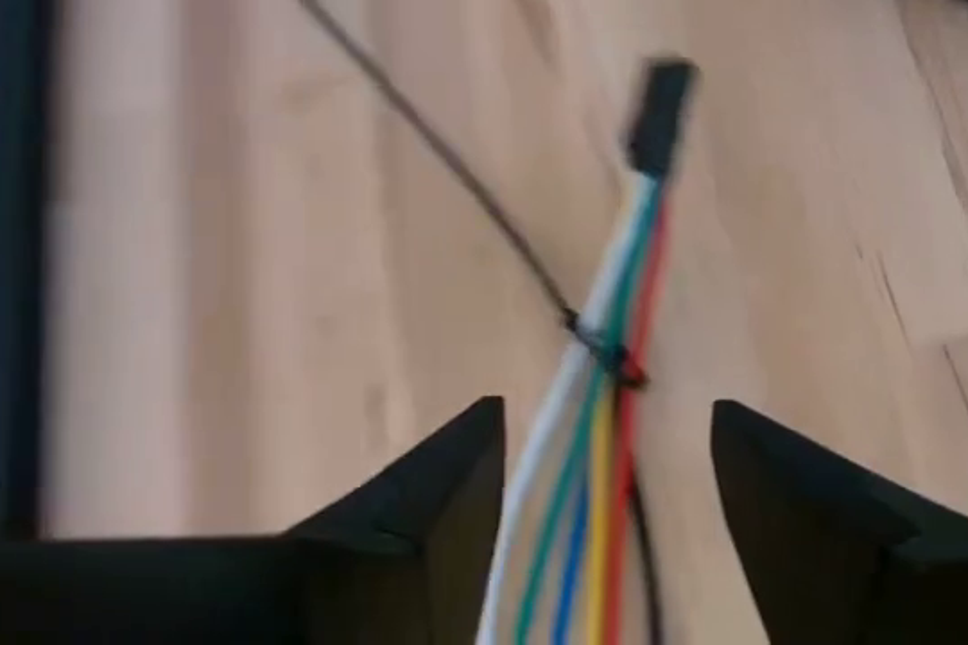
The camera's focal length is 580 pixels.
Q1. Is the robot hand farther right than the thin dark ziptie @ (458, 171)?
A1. Yep

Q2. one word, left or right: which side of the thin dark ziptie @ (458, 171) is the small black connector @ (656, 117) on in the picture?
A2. right

